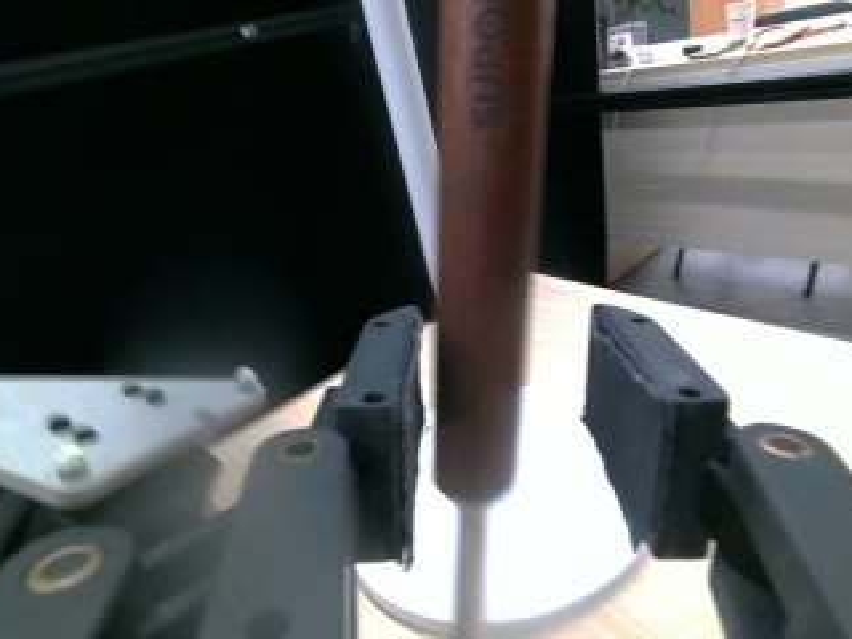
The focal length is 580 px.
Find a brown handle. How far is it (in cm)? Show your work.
Position in the image: (491, 240)
Edge pixels: (441, 248), (534, 252)
Size in pixels = √((534 − 441)² + (252 − 248)²) = 93 px
Real size ≈ 1.5 cm
Distance from the camera = focal length × real size / size in pixels = 580 × 1.5 / 93 = 9.4 cm
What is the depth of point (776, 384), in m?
0.420
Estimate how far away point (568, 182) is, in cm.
145.0
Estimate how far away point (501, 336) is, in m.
0.094
